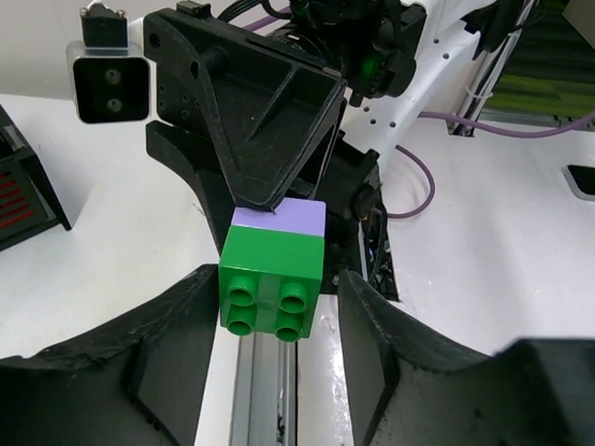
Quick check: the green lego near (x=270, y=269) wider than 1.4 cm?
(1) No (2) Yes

2

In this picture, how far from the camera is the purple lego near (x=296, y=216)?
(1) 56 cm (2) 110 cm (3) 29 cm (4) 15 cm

4

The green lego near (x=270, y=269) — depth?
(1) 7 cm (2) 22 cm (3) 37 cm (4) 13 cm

4

